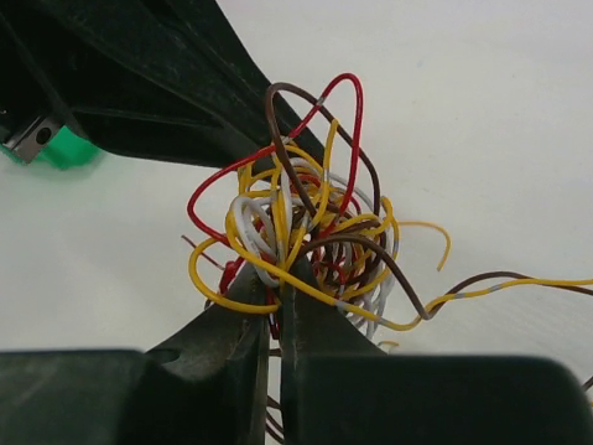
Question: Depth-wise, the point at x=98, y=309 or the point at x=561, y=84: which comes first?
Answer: the point at x=561, y=84

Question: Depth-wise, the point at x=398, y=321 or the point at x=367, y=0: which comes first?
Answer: the point at x=398, y=321

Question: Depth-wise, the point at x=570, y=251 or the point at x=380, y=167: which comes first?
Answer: the point at x=570, y=251

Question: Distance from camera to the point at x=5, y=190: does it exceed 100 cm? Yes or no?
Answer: no

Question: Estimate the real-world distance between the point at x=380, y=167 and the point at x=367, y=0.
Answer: 23.2 cm

